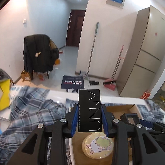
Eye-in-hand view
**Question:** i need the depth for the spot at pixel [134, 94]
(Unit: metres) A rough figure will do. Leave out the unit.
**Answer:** 1.24

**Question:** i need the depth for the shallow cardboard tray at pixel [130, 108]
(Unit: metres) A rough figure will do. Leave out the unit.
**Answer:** 0.25

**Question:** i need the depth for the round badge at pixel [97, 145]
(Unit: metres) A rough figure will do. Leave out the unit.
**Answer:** 0.12

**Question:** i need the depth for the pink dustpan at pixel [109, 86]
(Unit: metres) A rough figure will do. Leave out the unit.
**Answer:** 1.48

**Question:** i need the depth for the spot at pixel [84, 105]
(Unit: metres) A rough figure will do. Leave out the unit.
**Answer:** 0.11

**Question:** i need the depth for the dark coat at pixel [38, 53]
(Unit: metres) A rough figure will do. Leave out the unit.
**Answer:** 1.02

